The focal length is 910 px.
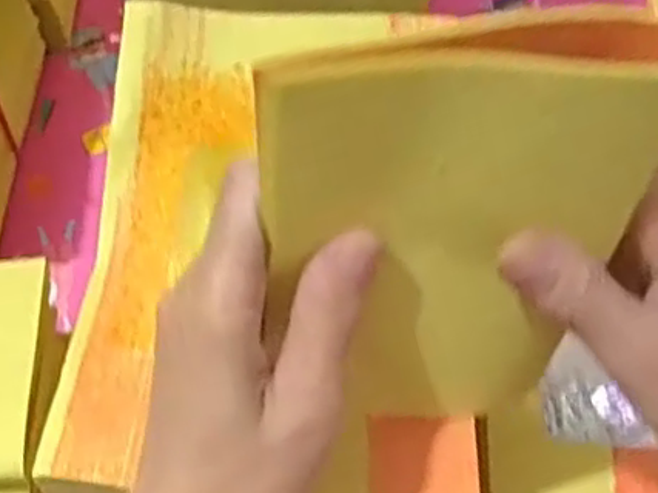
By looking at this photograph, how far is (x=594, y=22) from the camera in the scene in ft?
0.806

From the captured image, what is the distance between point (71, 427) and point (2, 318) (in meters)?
0.105

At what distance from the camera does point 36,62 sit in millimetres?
573

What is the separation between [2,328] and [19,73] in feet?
0.662

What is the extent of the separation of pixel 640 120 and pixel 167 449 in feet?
0.526

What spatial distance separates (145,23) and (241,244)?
0.203m

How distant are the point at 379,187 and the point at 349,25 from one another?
0.202 metres

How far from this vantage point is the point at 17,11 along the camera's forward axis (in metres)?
0.539

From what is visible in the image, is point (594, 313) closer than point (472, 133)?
No

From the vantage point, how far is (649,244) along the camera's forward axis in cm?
29.3

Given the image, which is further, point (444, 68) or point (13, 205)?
point (13, 205)

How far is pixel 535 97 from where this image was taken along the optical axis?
239mm

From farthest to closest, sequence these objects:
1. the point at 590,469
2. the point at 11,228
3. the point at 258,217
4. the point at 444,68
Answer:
the point at 11,228
the point at 590,469
the point at 258,217
the point at 444,68

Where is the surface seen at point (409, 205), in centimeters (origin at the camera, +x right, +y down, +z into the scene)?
(2.3, -1.2, 26.6)

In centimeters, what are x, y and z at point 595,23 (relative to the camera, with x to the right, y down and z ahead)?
(6.9, -5.8, 24.6)

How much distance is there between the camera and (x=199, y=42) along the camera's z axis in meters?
0.429

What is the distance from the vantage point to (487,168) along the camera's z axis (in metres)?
0.258

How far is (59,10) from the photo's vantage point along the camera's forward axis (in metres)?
0.589

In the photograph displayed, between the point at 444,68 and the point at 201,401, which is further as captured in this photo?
the point at 201,401

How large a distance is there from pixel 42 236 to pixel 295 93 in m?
0.356

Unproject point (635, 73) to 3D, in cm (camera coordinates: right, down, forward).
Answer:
(7.6, -4.3, 23.6)

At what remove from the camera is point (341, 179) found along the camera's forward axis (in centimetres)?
25.5

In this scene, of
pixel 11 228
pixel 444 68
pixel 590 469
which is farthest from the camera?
pixel 11 228
